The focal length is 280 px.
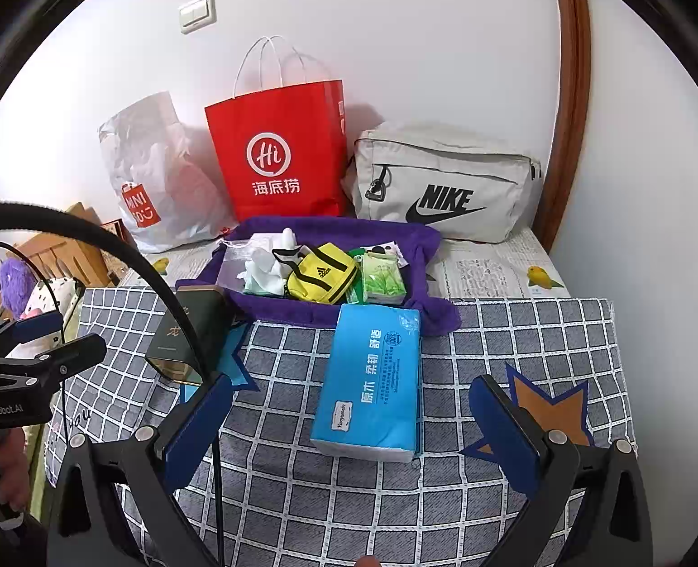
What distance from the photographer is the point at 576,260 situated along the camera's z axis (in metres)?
0.492

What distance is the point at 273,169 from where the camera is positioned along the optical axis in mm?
457

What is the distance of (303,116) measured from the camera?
0.387 meters

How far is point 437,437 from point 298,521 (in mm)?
162

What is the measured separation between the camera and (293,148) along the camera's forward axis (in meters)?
0.426

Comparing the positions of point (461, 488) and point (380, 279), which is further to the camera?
point (380, 279)

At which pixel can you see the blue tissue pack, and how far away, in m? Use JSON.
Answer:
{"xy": [370, 381], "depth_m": 0.236}

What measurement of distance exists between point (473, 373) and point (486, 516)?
0.167m

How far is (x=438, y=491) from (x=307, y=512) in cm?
12.4

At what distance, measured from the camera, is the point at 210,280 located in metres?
0.389

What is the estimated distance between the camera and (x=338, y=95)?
414mm

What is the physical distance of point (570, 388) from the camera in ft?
0.822

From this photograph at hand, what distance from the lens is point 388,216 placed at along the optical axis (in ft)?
1.546

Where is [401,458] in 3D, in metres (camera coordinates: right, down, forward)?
(0.046, 0.155, 0.210)

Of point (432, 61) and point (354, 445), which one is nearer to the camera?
point (354, 445)

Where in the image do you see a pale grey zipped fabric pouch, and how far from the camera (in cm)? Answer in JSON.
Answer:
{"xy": [444, 181], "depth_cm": 42.7}

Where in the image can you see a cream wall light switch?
[198,11]

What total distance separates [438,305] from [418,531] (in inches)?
10.11

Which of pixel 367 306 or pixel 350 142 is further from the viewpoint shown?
pixel 350 142

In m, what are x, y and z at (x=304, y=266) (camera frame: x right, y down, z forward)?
(-0.062, -0.024, 0.390)
